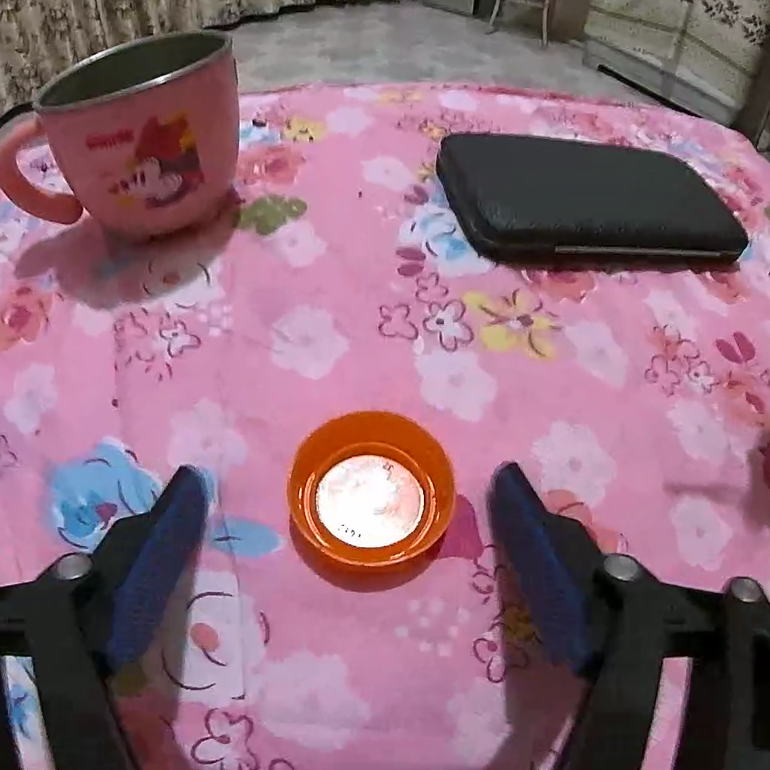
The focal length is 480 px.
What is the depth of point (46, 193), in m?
0.168
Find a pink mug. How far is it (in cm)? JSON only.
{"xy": [142, 139], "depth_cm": 13.5}
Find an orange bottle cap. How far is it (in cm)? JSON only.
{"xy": [371, 509], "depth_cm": 11.6}
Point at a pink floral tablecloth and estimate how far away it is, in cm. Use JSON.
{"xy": [269, 340], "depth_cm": 15.0}
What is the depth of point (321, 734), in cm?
8.2
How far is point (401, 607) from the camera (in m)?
0.101
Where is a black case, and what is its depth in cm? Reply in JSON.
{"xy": [585, 201], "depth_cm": 17.5}
